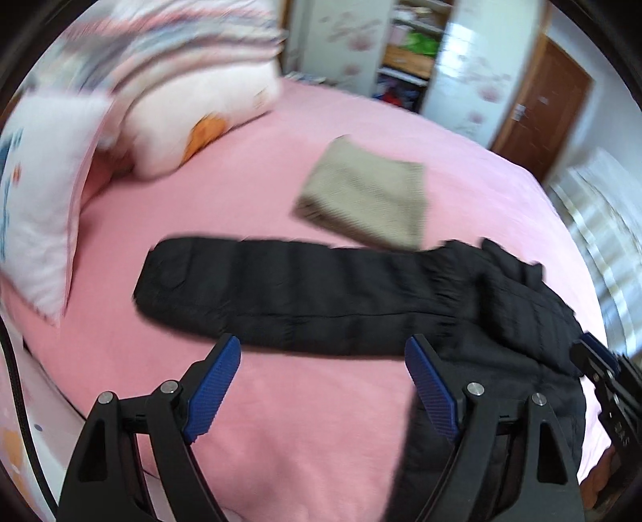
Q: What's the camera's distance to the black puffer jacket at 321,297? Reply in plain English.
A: Somewhere near 317 mm.
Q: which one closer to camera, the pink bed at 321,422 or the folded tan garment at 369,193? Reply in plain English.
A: It's the pink bed.
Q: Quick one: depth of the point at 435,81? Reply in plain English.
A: The depth is 1374 mm.
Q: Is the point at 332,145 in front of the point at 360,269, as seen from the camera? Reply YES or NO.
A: NO
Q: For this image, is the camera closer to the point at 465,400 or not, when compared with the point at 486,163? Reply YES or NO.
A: YES
